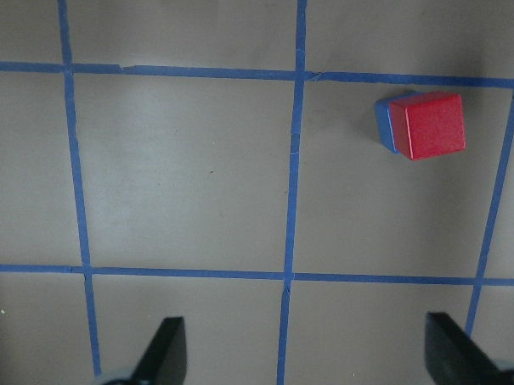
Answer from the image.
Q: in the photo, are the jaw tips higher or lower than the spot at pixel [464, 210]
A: lower
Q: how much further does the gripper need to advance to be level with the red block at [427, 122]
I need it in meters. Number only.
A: 0.195
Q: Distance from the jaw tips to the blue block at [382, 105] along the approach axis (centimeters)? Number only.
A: 25.0
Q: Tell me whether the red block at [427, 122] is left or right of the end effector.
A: right
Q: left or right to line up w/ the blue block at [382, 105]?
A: right
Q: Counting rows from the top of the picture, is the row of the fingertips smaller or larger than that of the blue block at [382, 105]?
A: larger
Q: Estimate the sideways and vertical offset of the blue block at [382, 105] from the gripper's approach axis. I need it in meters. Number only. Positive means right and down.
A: [0.097, -0.107]
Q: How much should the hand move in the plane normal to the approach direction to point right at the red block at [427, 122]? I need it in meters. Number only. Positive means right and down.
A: [0.122, -0.088]
